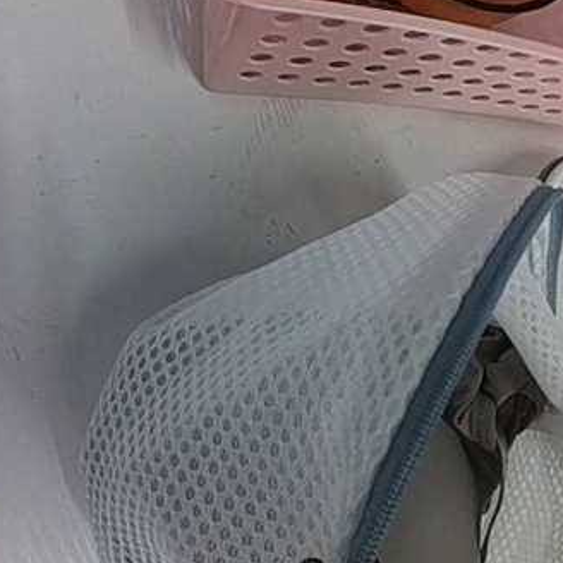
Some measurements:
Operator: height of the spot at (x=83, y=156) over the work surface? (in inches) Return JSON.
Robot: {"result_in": 0.0}
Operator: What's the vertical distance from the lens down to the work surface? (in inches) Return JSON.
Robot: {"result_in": 8.7}
